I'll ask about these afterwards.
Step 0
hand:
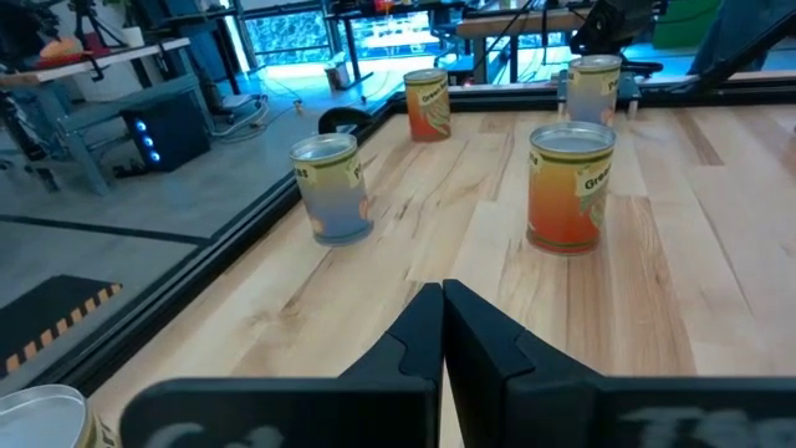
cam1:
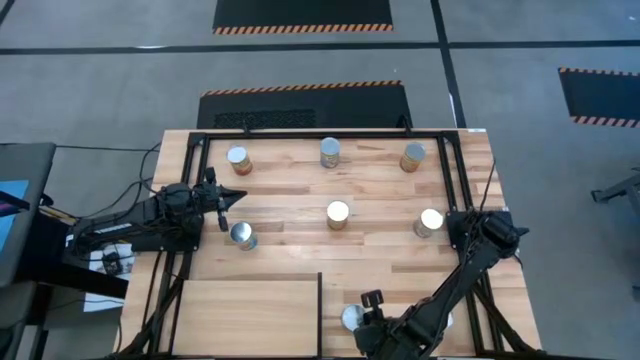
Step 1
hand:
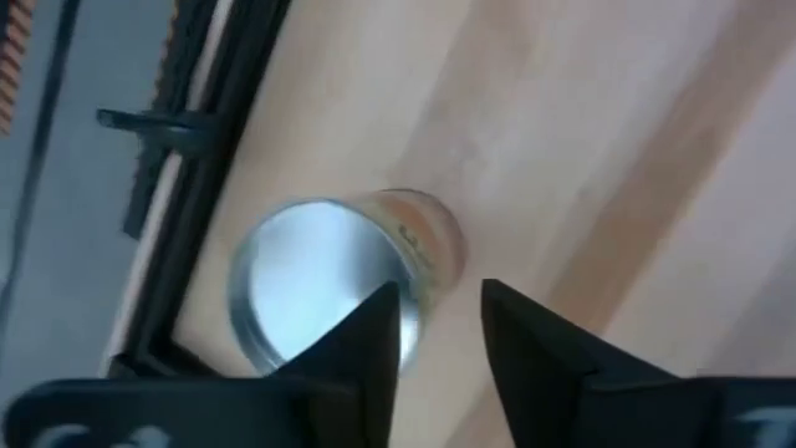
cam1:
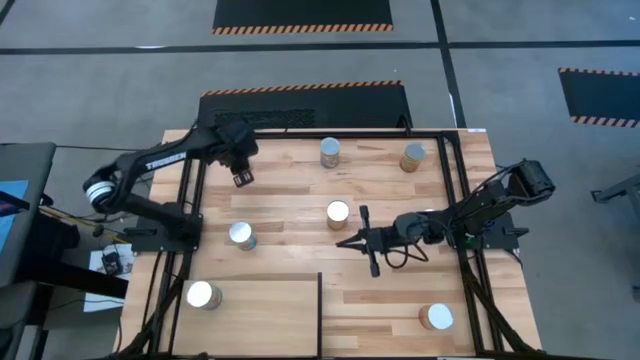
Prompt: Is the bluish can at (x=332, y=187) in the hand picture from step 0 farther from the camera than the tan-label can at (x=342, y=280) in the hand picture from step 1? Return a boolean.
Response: True

